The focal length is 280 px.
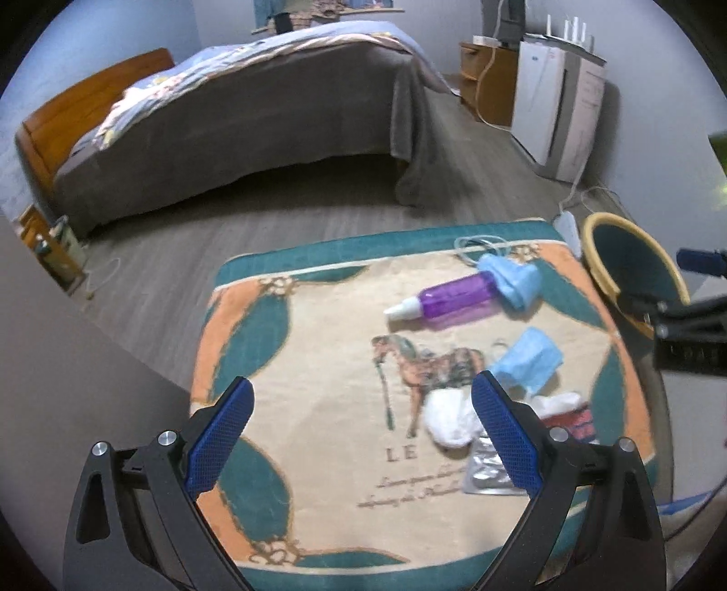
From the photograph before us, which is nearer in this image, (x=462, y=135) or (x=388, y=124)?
(x=388, y=124)

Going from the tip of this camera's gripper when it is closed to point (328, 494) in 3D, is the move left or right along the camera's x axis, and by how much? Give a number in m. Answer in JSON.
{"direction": "left", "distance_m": 0.031}

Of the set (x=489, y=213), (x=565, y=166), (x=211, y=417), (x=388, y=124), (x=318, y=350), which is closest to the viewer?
(x=211, y=417)

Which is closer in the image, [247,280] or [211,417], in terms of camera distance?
[211,417]

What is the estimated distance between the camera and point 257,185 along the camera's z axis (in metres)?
0.956

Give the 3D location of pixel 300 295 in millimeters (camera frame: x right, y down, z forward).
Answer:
(-75, -6, 322)

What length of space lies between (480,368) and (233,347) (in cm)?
26.5

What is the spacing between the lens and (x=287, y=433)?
232mm

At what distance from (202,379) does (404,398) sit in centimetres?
21.7

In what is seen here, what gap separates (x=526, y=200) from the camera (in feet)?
2.595

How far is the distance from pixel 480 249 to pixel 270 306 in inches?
10.63

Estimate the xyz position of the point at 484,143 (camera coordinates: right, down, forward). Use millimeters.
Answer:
(557, -730, 1076)

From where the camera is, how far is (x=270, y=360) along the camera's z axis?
0.279 m

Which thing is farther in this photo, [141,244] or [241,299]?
[141,244]

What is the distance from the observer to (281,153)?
2.400 ft

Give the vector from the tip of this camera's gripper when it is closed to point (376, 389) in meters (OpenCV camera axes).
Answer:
(0.011, 0.049, 0.124)

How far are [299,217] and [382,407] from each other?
685 mm

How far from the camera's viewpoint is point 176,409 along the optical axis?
268 mm

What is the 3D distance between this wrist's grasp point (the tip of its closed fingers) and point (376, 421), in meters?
0.130

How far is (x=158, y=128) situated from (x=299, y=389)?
1.020 meters

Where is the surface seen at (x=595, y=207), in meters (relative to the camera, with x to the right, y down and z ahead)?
(0.891, -0.357, 0.764)

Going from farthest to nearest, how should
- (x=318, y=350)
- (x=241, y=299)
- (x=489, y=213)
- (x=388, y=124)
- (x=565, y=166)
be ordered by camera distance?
(x=565, y=166), (x=489, y=213), (x=388, y=124), (x=241, y=299), (x=318, y=350)

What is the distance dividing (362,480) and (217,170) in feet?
3.147

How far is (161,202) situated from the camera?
2.872ft

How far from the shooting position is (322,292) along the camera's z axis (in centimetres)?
32.3

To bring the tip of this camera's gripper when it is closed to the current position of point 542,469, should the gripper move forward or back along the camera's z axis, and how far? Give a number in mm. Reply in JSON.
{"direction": "back", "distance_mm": 76}

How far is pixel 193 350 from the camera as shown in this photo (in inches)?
22.21
